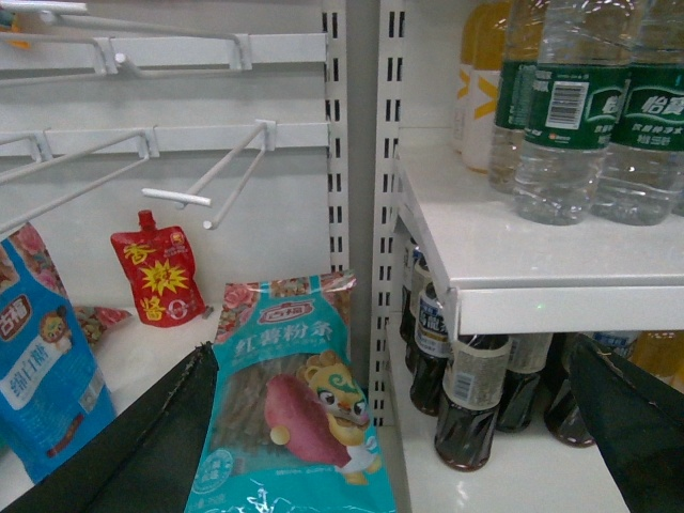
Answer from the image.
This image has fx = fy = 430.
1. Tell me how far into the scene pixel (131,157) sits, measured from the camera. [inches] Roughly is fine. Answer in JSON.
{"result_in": 22}
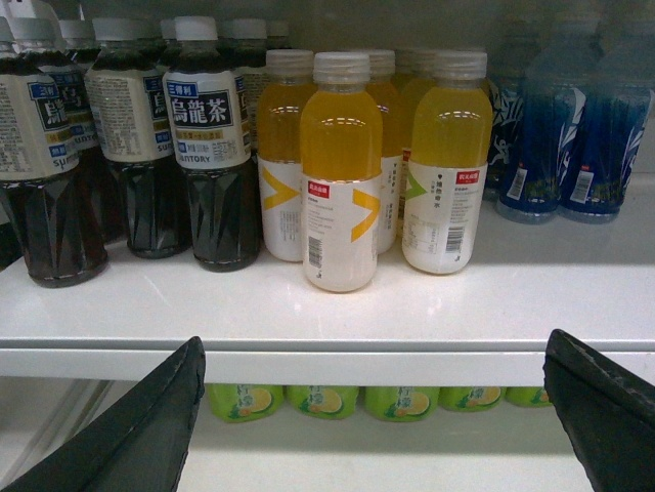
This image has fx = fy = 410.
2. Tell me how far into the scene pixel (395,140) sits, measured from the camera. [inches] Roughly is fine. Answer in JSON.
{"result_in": 14}
